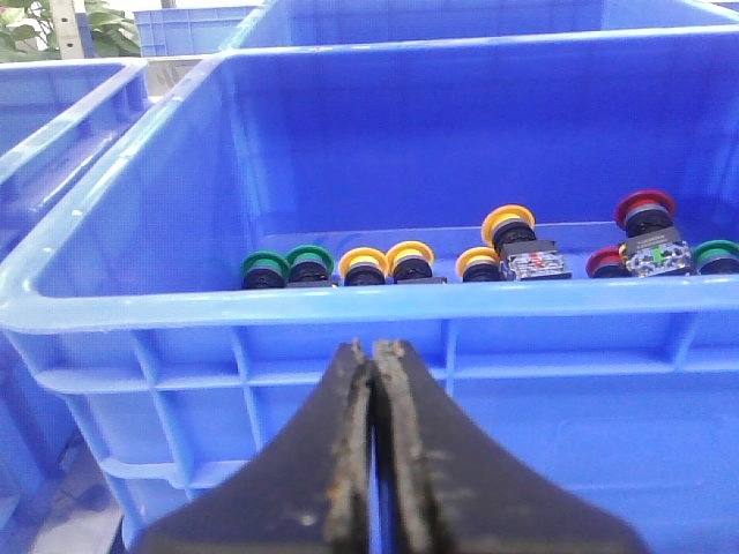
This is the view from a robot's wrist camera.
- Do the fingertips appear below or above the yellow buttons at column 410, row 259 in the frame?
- below
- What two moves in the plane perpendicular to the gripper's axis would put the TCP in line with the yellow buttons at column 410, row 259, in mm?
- right: 34 millimeters, then down: 78 millimeters
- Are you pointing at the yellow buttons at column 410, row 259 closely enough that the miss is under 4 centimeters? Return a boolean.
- false
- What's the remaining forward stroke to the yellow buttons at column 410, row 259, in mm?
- about 292 millimeters
